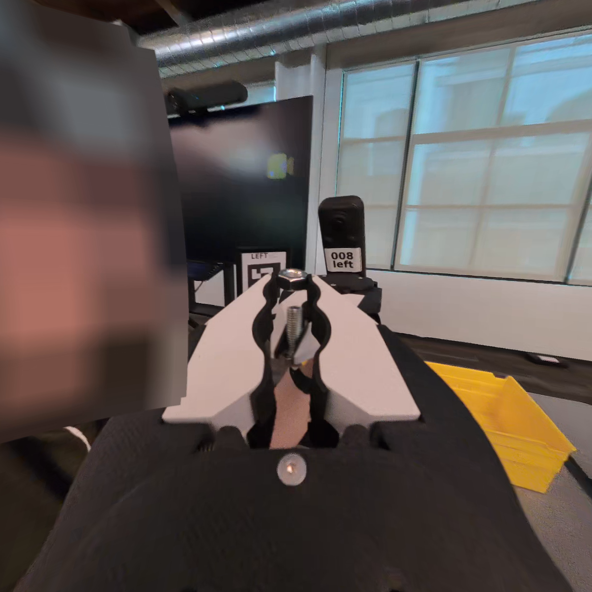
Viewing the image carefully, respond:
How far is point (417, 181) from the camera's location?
2.606 metres

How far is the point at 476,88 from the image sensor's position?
2.296 meters

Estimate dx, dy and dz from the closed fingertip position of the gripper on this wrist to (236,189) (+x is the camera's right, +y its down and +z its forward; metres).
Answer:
(-0.383, -0.683, 1.465)

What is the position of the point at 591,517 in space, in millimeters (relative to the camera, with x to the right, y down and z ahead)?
(441, 330, 371)

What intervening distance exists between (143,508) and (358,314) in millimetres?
82

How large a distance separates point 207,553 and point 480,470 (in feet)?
0.183

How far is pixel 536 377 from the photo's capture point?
2.152 metres

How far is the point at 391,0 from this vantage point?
173.4 cm

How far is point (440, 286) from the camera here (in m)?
2.679

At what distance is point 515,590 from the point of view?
3.7cm

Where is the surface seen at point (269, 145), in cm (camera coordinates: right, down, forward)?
(-15.6, -89.8, 148.4)

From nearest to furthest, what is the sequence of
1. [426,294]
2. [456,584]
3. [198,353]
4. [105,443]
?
[456,584] < [105,443] < [198,353] < [426,294]

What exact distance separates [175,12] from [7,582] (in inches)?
149.00

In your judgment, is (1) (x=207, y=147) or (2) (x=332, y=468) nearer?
(2) (x=332, y=468)

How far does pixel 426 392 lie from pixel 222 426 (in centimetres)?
5.6

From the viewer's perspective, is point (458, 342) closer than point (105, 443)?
No

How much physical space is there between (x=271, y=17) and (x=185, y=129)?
1295 mm

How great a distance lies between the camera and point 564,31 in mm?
2011

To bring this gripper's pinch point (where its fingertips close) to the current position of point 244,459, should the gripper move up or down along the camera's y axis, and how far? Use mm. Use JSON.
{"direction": "down", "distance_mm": 47}

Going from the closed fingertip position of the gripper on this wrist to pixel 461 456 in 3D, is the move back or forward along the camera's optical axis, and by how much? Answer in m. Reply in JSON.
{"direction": "back", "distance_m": 0.098}

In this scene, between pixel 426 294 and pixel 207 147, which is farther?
pixel 426 294

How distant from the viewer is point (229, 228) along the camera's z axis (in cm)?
170.5

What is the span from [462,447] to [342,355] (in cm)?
3.7

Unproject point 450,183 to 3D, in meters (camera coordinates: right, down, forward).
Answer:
(1.567, -1.142, 2.516)

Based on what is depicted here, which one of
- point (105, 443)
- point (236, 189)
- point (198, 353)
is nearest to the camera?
point (105, 443)

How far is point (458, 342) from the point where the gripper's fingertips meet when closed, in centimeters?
323.0

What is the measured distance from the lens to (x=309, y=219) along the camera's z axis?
107.40 inches
